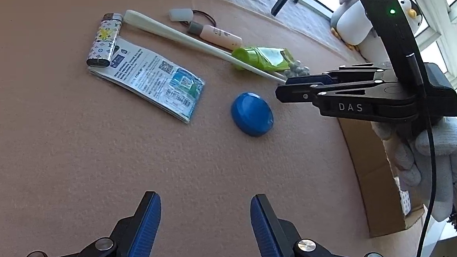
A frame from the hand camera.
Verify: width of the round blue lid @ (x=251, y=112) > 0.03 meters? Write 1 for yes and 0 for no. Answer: 1
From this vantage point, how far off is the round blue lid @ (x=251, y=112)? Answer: Depth: 25 centimeters.
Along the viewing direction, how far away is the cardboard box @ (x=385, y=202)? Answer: I'd say 27 centimeters.
